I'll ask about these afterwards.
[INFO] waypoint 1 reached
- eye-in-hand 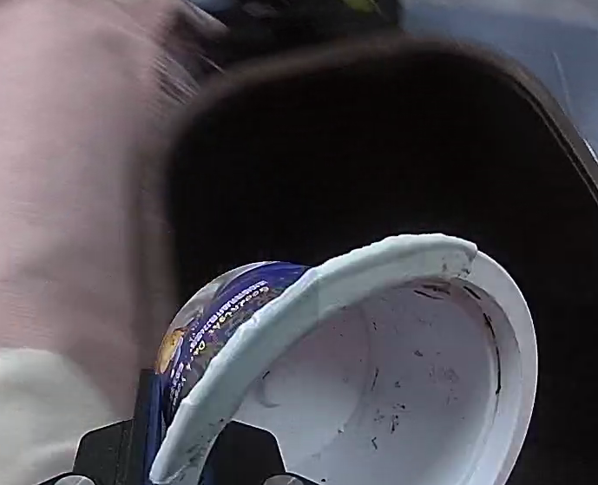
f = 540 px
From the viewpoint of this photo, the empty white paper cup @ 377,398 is 144 millimeters away.
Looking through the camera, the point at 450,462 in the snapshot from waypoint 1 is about 131 millimeters away.
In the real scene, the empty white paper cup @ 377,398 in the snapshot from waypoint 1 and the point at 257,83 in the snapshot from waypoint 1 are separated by 179 millimeters, point to point.
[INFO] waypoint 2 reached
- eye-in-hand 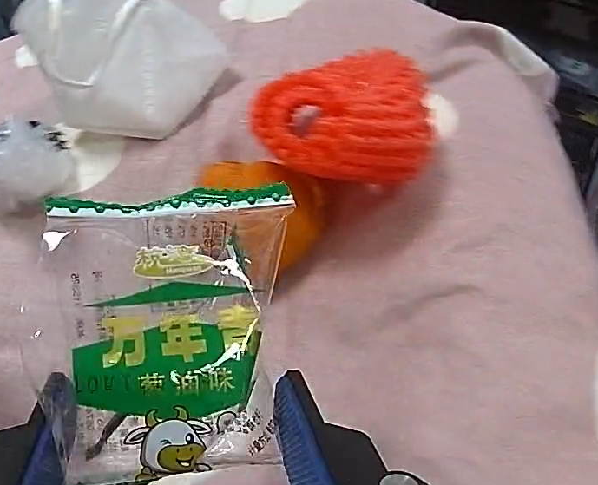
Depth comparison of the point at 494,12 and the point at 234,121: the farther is the point at 494,12.
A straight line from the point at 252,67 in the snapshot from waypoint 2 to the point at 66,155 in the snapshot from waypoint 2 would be 126 millimeters long.
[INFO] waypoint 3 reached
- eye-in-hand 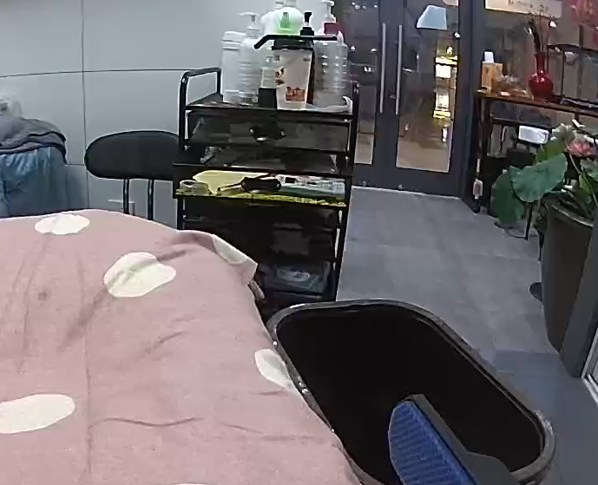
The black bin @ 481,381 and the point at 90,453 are 387 millimeters apart.
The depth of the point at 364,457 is 660 millimeters.
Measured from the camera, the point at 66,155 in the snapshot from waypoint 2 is 286 millimeters away.
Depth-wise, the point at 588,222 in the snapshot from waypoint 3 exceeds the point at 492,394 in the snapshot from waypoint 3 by 1417 millimeters.
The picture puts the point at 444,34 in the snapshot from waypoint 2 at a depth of 321 millimeters.
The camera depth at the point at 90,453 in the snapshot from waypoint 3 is 253 millimeters.
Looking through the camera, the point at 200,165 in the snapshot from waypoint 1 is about 266 millimeters away.
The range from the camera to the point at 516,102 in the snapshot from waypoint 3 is 4062 millimeters.
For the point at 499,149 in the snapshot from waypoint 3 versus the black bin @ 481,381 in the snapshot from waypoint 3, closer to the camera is the black bin @ 481,381 in the snapshot from waypoint 3.
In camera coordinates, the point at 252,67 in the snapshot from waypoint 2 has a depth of 320 millimeters.
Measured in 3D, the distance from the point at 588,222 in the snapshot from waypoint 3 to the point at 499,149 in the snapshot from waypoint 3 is 2518 millimeters.
